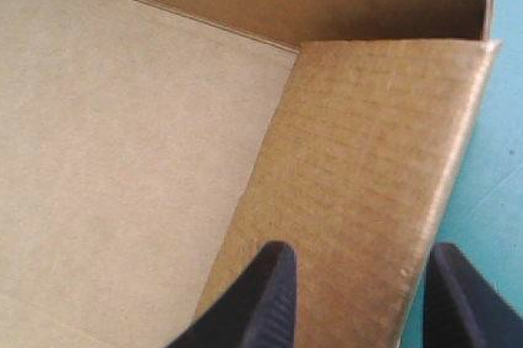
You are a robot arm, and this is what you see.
Work out how far the gripper fingertips are from the box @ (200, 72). Report lengths in centimeters. Format: JSON -> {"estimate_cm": 16.7}
